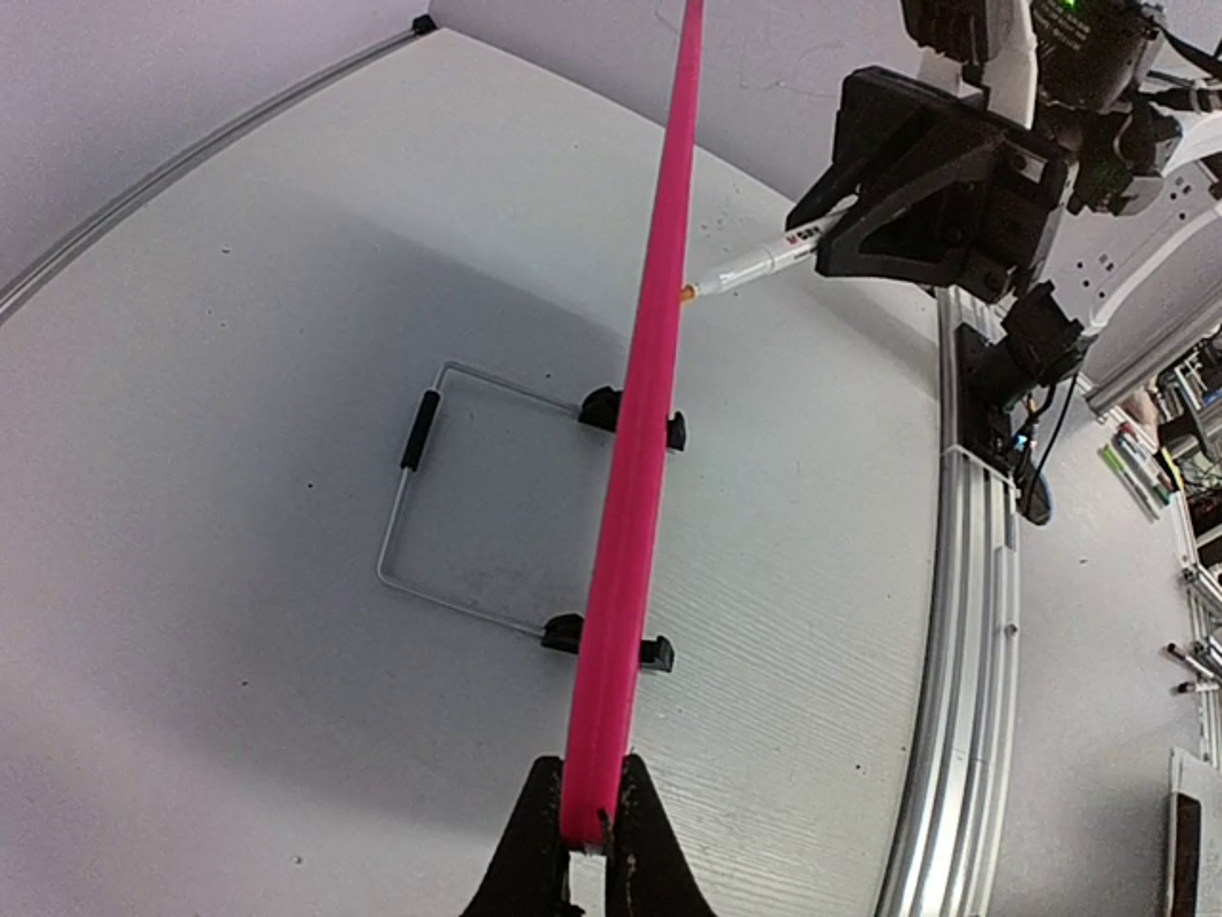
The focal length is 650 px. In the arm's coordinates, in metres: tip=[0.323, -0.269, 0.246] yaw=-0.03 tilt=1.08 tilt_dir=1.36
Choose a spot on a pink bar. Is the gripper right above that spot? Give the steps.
Pink bar: pixel (600, 725)
Where the gripper would land: (444, 816)
Gap right in the image ≈ -0.010 m (as if seen from straight overhead; perspective puts the point's pixel right of the landing spot)
Gap up in the image ≈ 0.002 m
Image right, in the arm's axes = (cos(yaw), sin(yaw)) = (cos(-0.03), sin(-0.03)) = (1.000, -0.030)
Image up, in the arm's axes = (-sin(yaw), cos(yaw)) = (0.030, 1.000)
Move = gap right · image right + gap up · image up = -0.010 · (1.000, -0.030) + 0.002 · (0.030, 1.000) = (-0.010, 0.002) m
Goal = tip + move = (0.323, -0.269) + (-0.010, 0.002) = (0.313, -0.267) m
Length of the move = √((-0.010)² + 0.002²) = 0.010 m
Lined up (within 0.02 m)? 0.010 < 0.02, so yes
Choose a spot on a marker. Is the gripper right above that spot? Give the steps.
Marker: pixel (795, 247)
Where the gripper would land: (444, 816)
Gap right in the image ≈ 0.064 m
Gap up in the image ≈ 0.149 m
Image right, in the arm's axes = (cos(yaw), sin(yaw)) = (cos(-0.03), sin(-0.03)) = (1.000, -0.030)
Image up, in the arm's axes = (-sin(yaw), cos(yaw)) = (0.030, 1.000)
Move = gap right · image right + gap up · image up = 0.064 · (1.000, -0.030) + 0.149 · (0.030, 1.000) = (0.068, 0.147) m
Goal = tip + move = (0.323, -0.269) + (0.068, 0.147) = (0.391, -0.122) m
Length of the move = √(0.068² + 0.147²) = 0.162 m
Lined up (within 0.02 m)? 0.162 ≥ 0.02, so no
